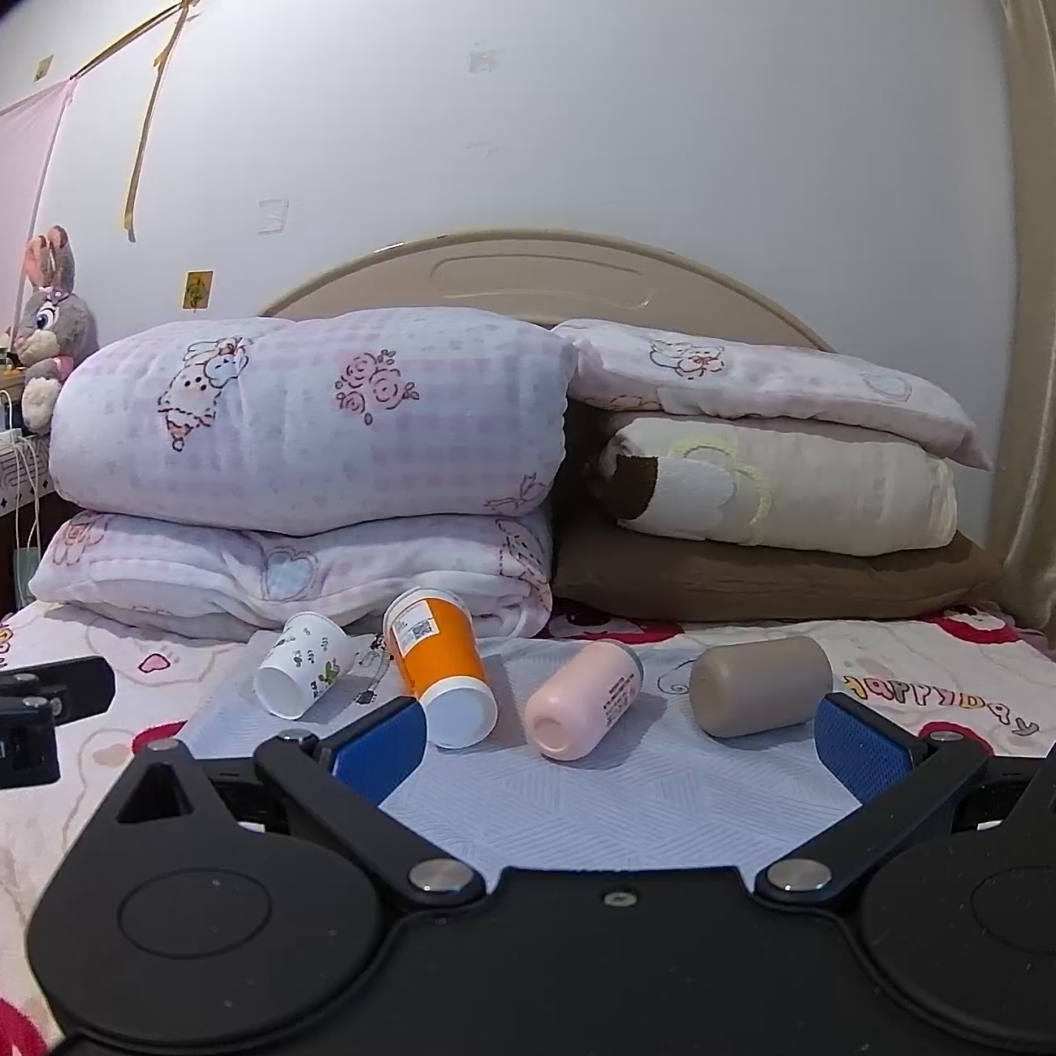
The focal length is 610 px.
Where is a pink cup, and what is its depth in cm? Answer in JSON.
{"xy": [586, 697], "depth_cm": 43.5}
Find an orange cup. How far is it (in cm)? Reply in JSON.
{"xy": [443, 663], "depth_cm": 43.9}
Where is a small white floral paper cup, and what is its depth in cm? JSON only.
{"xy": [306, 664], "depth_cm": 44.4}
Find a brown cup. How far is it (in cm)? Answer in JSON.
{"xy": [761, 685], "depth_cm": 45.7}
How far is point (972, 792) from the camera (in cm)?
7.9
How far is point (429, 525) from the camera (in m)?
0.60
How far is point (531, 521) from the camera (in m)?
0.72
